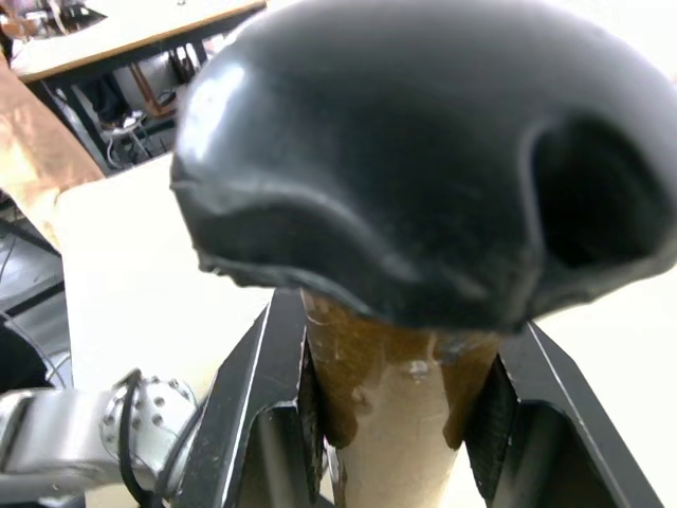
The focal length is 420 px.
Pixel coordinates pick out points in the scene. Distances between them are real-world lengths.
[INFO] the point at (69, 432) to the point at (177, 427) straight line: 6.3 centimeters
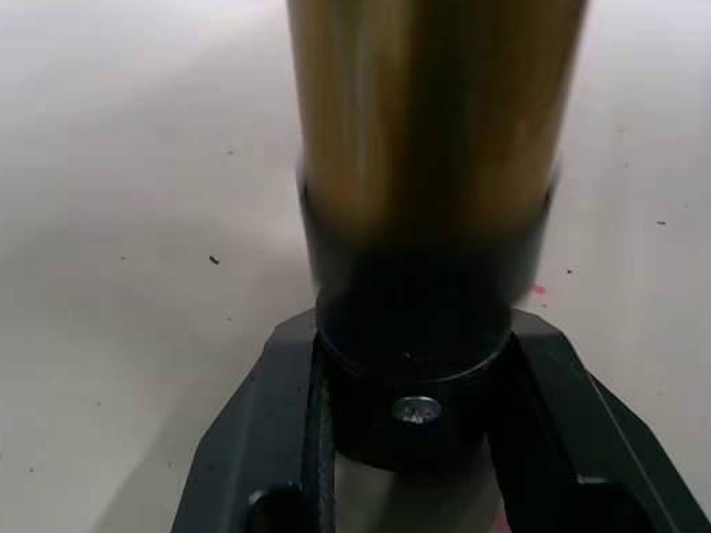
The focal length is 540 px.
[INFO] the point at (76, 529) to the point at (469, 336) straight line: 6.7 centimeters
